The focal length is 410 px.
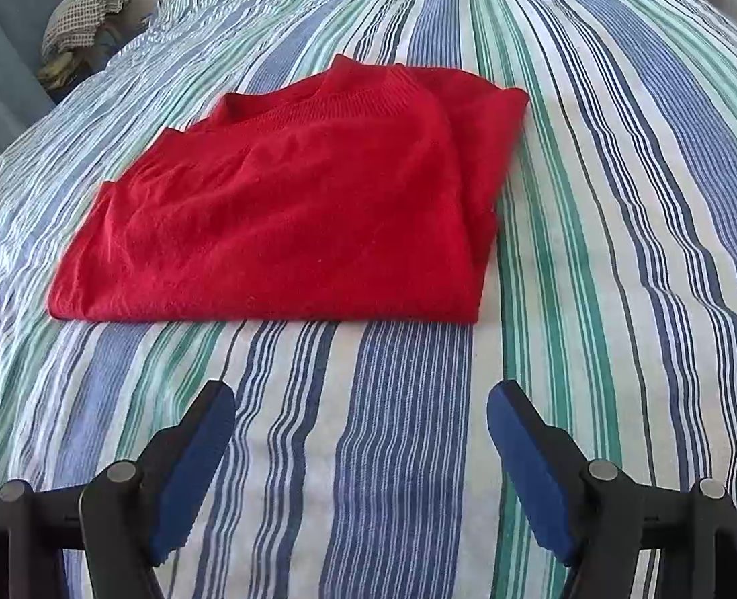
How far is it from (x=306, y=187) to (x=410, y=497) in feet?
0.64

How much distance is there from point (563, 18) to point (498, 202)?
268mm

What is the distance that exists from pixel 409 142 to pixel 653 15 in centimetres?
33.8

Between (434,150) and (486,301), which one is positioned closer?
(486,301)

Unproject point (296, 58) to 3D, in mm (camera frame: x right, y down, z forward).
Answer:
(-85, -288, 432)

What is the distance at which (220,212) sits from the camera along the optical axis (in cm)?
27.3

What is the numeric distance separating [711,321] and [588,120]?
0.16 m

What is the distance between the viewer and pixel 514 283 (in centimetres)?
19.5

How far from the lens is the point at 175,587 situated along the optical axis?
15.0 cm

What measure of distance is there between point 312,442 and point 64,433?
194mm

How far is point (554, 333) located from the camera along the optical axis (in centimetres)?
17.3

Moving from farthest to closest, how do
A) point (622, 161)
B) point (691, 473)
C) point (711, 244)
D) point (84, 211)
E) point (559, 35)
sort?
point (84, 211)
point (559, 35)
point (622, 161)
point (711, 244)
point (691, 473)

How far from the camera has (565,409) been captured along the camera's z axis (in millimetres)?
152

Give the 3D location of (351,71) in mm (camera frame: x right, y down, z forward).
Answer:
(-14, -200, 326)

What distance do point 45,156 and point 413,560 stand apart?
96.4cm

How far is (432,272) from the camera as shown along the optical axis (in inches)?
8.00

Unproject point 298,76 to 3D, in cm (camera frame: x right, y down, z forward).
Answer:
(-7.4, -23.9, 39.6)

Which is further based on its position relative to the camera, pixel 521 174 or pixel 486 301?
pixel 521 174

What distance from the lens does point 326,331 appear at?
0.21 meters

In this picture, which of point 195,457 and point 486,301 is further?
point 486,301

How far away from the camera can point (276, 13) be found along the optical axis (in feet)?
2.30

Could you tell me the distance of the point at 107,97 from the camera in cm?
73.9

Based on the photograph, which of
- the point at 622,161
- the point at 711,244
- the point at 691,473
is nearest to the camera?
the point at 691,473
